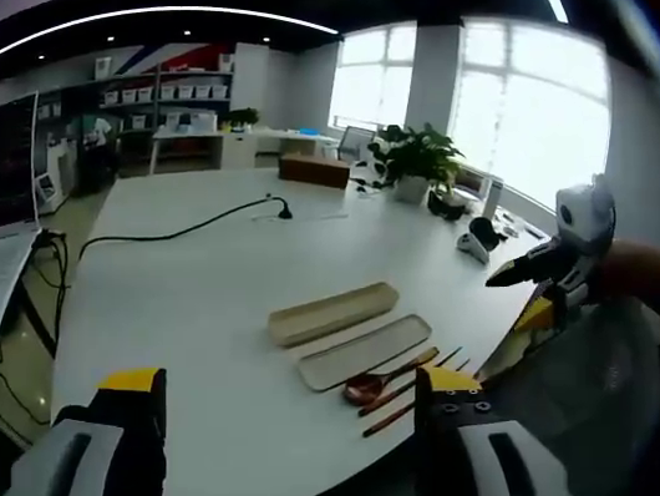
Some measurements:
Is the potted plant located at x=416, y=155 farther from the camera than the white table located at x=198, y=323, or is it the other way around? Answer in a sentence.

Of the pair the potted plant located at x=416, y=155 and the white table located at x=198, y=323, the one farther out is the potted plant.

